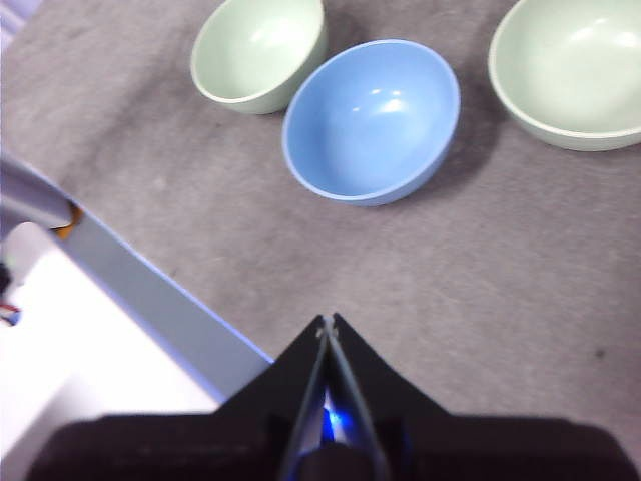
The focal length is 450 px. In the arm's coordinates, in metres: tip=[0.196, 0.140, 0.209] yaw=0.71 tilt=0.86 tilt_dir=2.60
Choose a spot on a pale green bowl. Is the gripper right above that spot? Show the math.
Pale green bowl: pixel (256, 47)
Spot straight below the gripper: (426, 396)
Error right in the picture ≈ -0.139 m
Error up in the picture ≈ 0.340 m
Picture right, in the arm's axes = (cos(yaw), sin(yaw)) = (cos(0.71), sin(0.71)) = (0.758, 0.652)
Picture up, in the arm's axes = (-sin(yaw), cos(yaw)) = (-0.652, 0.758)
Move = error right × picture right + error up × picture up = -0.139 × (0.758, 0.652) + 0.340 × (-0.652, 0.758) = (-0.327, 0.167) m
Target = tip + move = (0.196, 0.140) + (-0.327, 0.167) = (-0.131, 0.307) m
Distance to move = √((-0.327)² + 0.167²) = 0.367 m
Lined up (within 0.02 m)? 0.367 ≥ 0.02, so no
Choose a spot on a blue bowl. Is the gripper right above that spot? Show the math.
Blue bowl: pixel (368, 130)
Spot straight below the gripper: (426, 396)
Error right in the picture ≈ -0.029 m
Error up in the picture ≈ 0.219 m
Picture right, in the arm's axes = (cos(yaw), sin(yaw)) = (cos(0.71), sin(0.71)) = (0.758, 0.652)
Picture up, in the arm's axes = (-sin(yaw), cos(yaw)) = (-0.652, 0.758)
Move = error right × picture right + error up × picture up = -0.029 × (0.758, 0.652) + 0.219 × (-0.652, 0.758) = (-0.165, 0.147) m
Target = tip + move = (0.196, 0.140) + (-0.165, 0.147) = (0.031, 0.287) m
Distance to move = √((-0.165)² + 0.147²) = 0.221 m
Lined up (within 0.02 m)? 0.221 ≥ 0.02, so no
